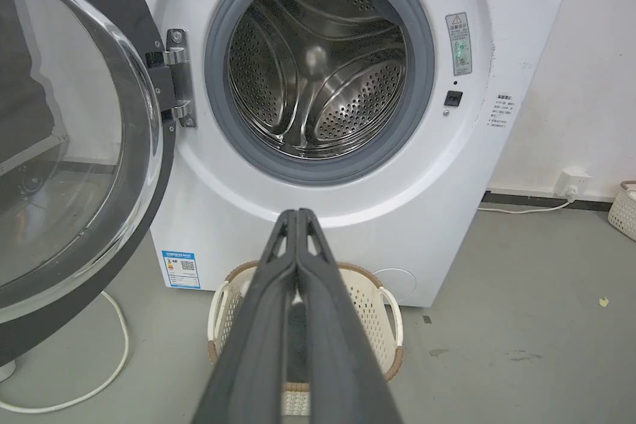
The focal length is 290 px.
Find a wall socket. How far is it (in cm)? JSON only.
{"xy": [574, 177], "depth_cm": 101.3}
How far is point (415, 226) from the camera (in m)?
0.535
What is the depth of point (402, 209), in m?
0.518
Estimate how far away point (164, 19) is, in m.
0.395
